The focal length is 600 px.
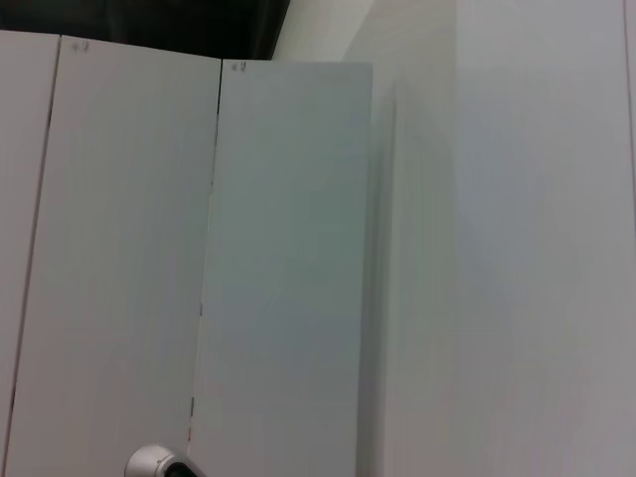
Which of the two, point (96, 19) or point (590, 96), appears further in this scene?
point (96, 19)

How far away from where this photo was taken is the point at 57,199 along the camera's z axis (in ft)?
4.70

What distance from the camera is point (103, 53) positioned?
4.828 ft

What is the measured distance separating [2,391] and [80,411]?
182 millimetres

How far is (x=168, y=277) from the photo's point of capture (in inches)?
56.63

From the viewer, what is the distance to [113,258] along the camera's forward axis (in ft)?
4.70

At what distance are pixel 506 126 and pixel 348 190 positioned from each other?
0.63 metres

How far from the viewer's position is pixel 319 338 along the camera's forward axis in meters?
1.38

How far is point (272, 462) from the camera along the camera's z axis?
135.0 centimetres

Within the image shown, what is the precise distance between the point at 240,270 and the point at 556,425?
89.0cm

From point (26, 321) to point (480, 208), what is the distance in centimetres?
108.0

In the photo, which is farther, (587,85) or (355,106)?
(355,106)

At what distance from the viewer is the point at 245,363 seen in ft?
4.54

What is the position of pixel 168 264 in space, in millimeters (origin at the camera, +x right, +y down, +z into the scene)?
(-374, 57, 1442)

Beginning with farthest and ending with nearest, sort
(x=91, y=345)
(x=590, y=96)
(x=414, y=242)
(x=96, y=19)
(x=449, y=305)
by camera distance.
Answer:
(x=96, y=19)
(x=91, y=345)
(x=414, y=242)
(x=449, y=305)
(x=590, y=96)

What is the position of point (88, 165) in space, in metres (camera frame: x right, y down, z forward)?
(-0.563, -0.180, 1.446)

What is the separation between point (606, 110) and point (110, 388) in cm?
120.2

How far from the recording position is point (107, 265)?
142.9 centimetres

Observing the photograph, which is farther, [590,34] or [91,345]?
[91,345]

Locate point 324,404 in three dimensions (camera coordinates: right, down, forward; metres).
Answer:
(-0.001, 0.370, 1.358)

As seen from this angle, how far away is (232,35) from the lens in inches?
165.88

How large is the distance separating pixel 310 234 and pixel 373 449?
0.50 m

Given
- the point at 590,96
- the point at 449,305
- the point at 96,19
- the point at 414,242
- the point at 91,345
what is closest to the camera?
the point at 590,96
